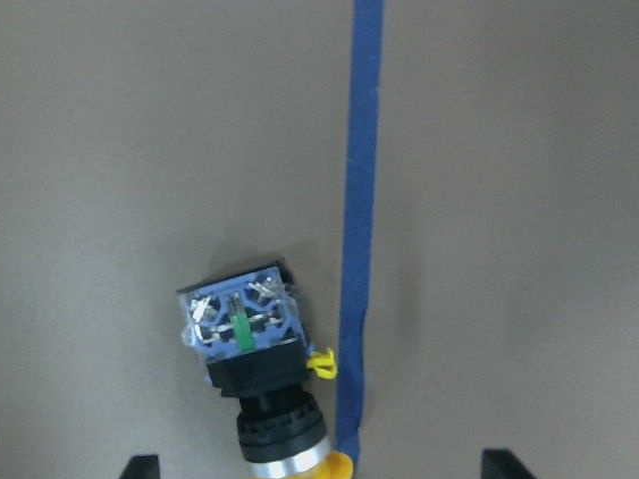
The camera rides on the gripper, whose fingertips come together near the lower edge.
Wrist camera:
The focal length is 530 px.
The straight-line distance between the gripper tips and the button seen at (252, 387) is 3.0 cm.
